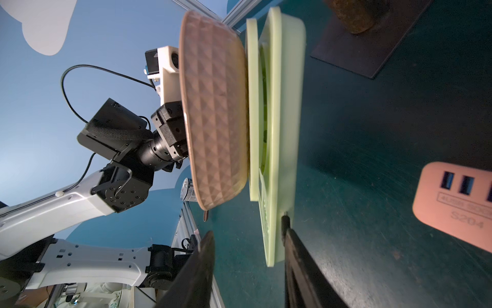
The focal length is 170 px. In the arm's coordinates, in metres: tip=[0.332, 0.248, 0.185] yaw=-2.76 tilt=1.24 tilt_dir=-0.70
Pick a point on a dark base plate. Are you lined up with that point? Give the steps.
Dark base plate: at (357, 53)
Going straight down, the gripper lands at: (378, 247)
Offset right in the image ~ 0.054 m, after correcting for the viewing angle (in raw pixels, the point is left of the landing spot)
Offset up in the image ~ 0.234 m
Image right, in the arm's axes = (cos(yaw), sin(yaw)) = (cos(-2.76), sin(-2.76)) = (-0.928, -0.372)
Image up, in the arm's axes = (-sin(yaw), cos(yaw)) = (0.372, -0.928)
Move = offset right * image right + offset up * image up = 0.054 * (-0.928, -0.372) + 0.234 * (0.372, -0.928) = (0.037, -0.237) m
Goal = tip + move = (0.332, 0.248) + (0.037, -0.237) = (0.369, 0.011) m
Distance to move = sqrt(0.037**2 + (-0.237)**2) = 0.240 m
Lined up (within 0.02 m)? 0.240 >= 0.02, so no
